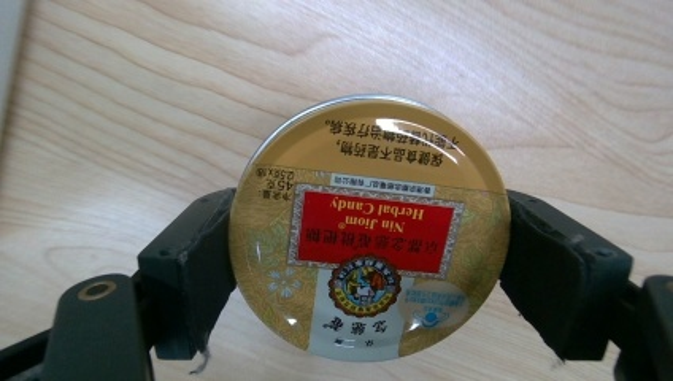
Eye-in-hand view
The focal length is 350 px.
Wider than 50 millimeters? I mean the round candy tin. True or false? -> True.
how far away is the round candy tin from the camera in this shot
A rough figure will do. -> 82 millimeters.
